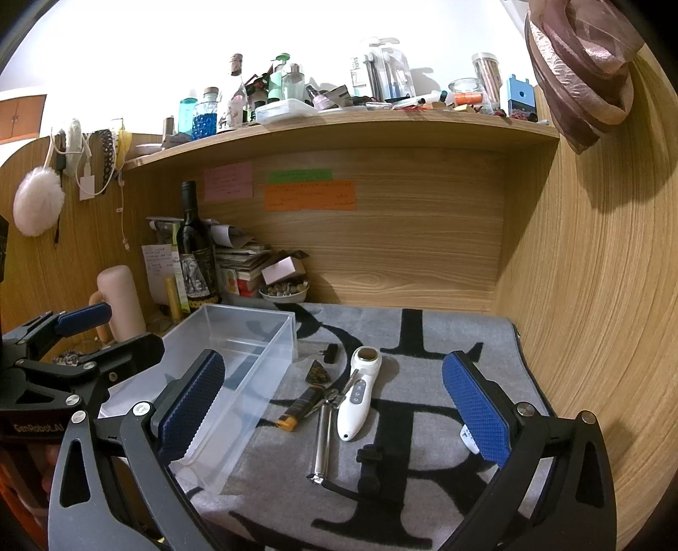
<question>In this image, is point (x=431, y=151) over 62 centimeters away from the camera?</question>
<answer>no</answer>
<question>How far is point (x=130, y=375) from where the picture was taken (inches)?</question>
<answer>3.8 inches</answer>
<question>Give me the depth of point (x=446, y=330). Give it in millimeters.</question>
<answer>437 millimeters</answer>
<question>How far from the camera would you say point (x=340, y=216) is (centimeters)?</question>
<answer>54.2 centimeters</answer>
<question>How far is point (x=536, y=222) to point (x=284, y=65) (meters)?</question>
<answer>0.550 meters</answer>
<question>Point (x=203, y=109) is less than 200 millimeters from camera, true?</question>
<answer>no</answer>
